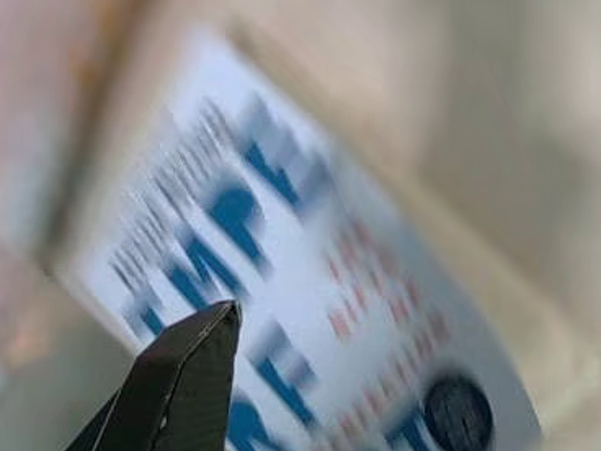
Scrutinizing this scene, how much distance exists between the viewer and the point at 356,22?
265mm

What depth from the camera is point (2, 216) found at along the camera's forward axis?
0.956ft

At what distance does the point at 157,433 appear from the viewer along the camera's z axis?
0.251 feet

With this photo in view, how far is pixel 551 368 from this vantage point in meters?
0.20

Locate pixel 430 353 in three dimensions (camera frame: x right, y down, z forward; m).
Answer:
(0.044, 0.043, 0.217)

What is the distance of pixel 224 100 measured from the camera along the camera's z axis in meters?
0.27

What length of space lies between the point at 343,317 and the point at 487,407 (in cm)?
5.9

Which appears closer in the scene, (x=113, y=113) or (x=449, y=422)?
(x=449, y=422)

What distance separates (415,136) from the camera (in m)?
0.24

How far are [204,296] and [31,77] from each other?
0.11 metres

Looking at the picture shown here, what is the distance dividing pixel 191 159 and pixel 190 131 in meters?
0.01

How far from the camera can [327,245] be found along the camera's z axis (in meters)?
0.24

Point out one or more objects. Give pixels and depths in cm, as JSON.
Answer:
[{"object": "book", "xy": [301, 358], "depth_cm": 24.3}]

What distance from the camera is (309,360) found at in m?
0.24

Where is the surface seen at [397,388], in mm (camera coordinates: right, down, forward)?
(33, 56, 223)

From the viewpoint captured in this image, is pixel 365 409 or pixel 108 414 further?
pixel 365 409

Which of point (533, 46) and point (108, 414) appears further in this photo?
point (533, 46)

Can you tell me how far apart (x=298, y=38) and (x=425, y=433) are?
162 millimetres
